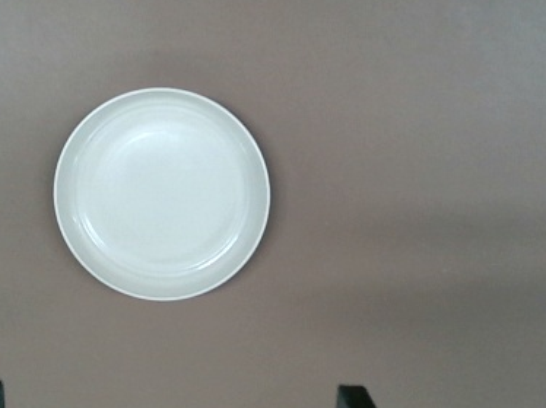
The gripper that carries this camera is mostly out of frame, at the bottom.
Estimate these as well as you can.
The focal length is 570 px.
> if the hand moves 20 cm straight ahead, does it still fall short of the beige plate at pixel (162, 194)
Yes.
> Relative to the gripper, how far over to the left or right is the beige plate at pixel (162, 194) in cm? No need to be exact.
Left 3 cm.
